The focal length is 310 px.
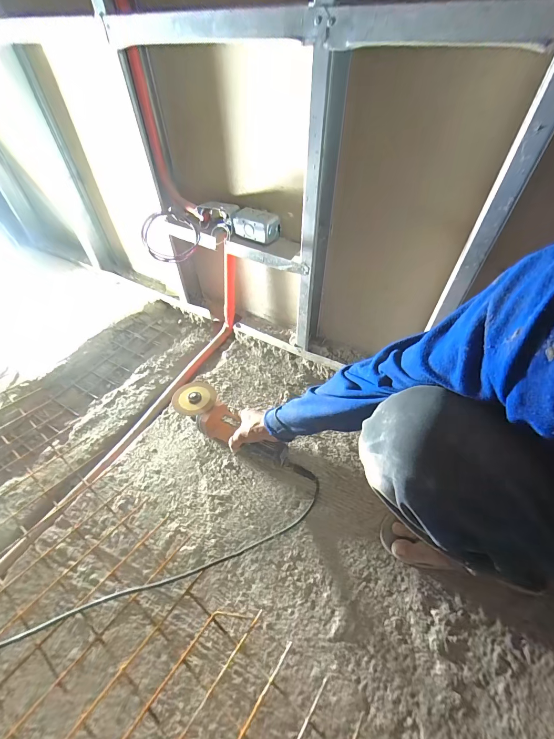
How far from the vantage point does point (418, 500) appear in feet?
0.85

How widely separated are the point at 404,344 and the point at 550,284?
174 mm

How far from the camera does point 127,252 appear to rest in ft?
3.40

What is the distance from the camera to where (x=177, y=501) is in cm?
61.0

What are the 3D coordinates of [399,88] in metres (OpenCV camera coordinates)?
(0.161, -0.371, 0.404)

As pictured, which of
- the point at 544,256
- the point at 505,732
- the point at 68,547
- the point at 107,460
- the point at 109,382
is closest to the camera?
the point at 544,256

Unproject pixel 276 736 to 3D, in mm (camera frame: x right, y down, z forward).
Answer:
(-1, 491, 409)

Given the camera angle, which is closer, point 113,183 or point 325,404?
point 325,404

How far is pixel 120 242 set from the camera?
3.444 ft

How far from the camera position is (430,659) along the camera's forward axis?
0.46 m

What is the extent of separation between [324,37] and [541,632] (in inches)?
35.15

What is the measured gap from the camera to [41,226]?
1167 millimetres

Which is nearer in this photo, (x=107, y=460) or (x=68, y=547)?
(x=68, y=547)

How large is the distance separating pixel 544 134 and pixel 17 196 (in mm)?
1531

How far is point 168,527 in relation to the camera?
0.58 metres

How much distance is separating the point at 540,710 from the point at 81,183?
1.50 m

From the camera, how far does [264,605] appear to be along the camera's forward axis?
502 mm

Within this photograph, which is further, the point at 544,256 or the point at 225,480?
the point at 225,480

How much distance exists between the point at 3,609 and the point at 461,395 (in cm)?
76.0

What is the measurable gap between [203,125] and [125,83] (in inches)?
6.15

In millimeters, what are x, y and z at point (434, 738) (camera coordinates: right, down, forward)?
(208, 488, 405)

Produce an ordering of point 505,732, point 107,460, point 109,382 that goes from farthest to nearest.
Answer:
point 109,382 → point 107,460 → point 505,732

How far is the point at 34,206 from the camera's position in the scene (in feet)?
3.72
